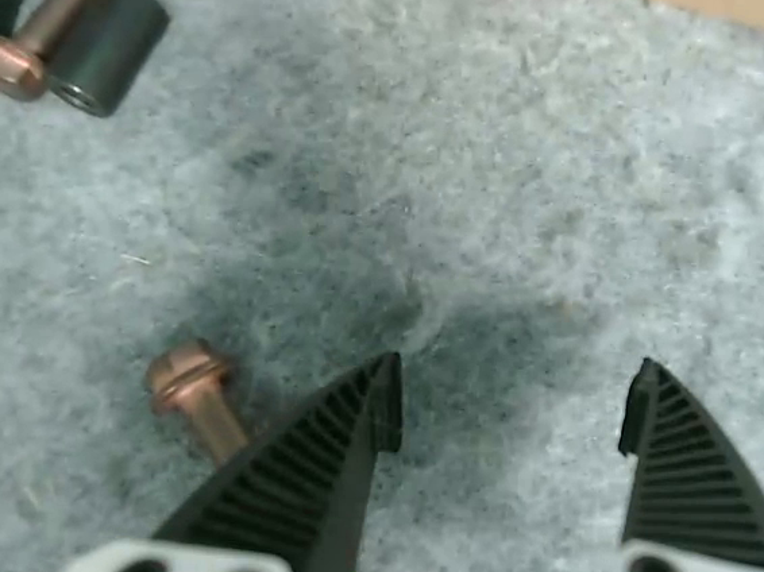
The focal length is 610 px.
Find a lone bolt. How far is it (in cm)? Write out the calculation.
Pixel: (204, 399)
Opposite edges: (161, 357), (243, 429)
Apparent span = sqrt((243 - 161)^2 + (429 - 357)^2) = 109 px
Real span ≈ 2.4 cm
Depth = focal length * real span / apparent span = 610 * 2.4 / 109 = 13.4 cm
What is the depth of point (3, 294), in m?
0.153
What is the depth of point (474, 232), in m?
0.159
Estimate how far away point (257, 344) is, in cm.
15.0
